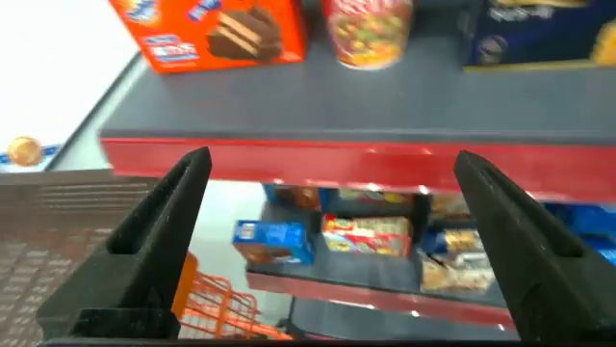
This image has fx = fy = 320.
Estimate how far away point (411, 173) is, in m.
0.252
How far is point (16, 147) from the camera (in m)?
1.647
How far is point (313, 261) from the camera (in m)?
0.638
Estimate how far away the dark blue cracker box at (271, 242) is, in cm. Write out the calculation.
Real size ≈ 14.5 cm
Opposite edges: (233, 242), (309, 242)
Apparent size = 309 - 233 = 76 px
Distance from the camera = focal length * real size / apparent size = 320 * 14.5 / 76 = 61.1 cm
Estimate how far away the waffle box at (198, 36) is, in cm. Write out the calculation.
Real size ≈ 17.8 cm
Opposite edges: (133, 36), (304, 36)
Apparent size = 304 - 133 = 171 px
Distance from the camera = focal length * real size / apparent size = 320 * 17.8 / 171 = 33.3 cm
